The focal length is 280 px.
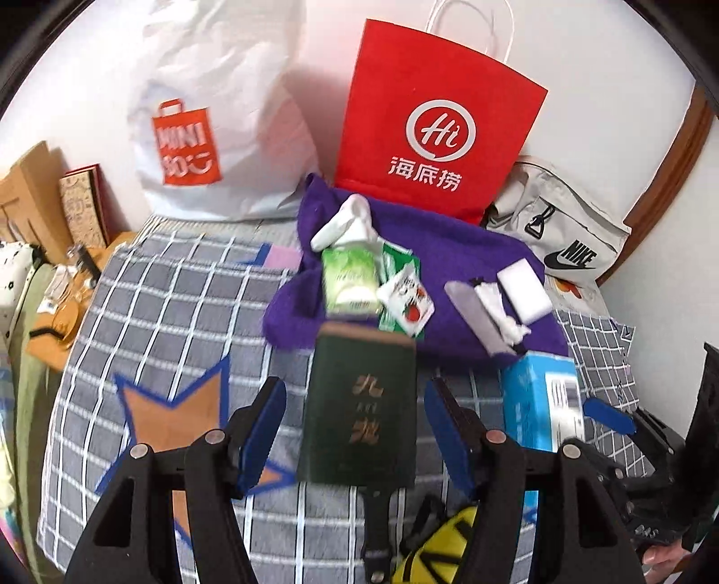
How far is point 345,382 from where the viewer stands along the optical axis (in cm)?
18.5

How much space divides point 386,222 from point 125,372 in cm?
36.4

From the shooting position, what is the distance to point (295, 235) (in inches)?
13.12

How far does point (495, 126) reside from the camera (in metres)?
0.244

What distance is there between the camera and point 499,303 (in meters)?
0.314

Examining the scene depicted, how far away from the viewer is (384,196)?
353 mm

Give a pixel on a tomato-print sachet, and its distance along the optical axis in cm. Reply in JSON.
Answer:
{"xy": [407, 301], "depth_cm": 27.8}

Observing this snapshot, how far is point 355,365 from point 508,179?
38.7 centimetres

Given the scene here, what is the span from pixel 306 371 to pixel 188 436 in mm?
126

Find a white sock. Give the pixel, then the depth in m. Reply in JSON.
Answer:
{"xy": [342, 223], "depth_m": 0.269}

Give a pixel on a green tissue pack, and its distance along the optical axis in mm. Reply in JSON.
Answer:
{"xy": [348, 283], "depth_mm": 265}

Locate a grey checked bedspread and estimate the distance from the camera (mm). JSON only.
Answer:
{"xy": [171, 315], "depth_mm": 242}

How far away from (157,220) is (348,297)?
0.973 ft

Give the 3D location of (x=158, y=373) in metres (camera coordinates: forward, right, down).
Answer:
(0.208, -0.185, 0.057)

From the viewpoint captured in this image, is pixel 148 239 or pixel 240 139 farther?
pixel 148 239

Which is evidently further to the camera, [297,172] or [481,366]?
[297,172]

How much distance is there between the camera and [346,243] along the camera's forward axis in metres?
0.283

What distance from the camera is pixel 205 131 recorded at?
0.615 feet

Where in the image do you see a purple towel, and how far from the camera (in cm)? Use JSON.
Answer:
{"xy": [450, 243], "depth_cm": 37.9}

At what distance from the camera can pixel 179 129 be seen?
0.593 feet

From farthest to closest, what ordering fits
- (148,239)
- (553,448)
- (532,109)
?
(148,239), (532,109), (553,448)

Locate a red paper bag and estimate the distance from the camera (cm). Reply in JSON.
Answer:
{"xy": [432, 126], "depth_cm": 25.9}

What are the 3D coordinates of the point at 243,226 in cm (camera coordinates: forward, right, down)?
(32.3, -14.3, -11.1)
